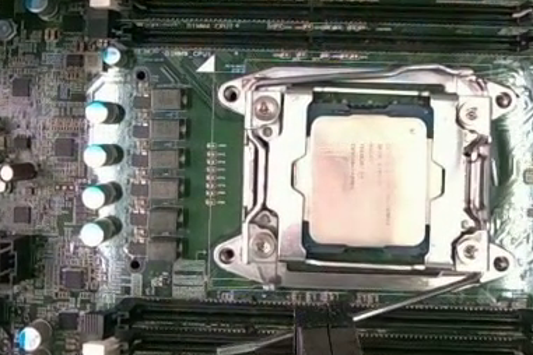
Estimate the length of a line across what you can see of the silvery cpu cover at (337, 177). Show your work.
Real size ≈ 8.3 cm
Endpoints: (243, 176), (490, 180)
Size in pixels = sqrt((490 - 243)^2 + (180 - 176)^2) = 247 px
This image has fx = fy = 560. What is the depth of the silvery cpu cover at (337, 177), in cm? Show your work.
Depth = focal length * real size / size in pixels = 560 * 8.3 / 247 = 18.8 cm
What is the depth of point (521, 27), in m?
0.188
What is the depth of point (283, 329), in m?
0.187
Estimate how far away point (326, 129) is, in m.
0.185
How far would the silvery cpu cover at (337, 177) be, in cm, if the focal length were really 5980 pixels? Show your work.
Depth = focal length * real size / size in pixels = 5980 * 8.3 / 247 = 200.9 cm
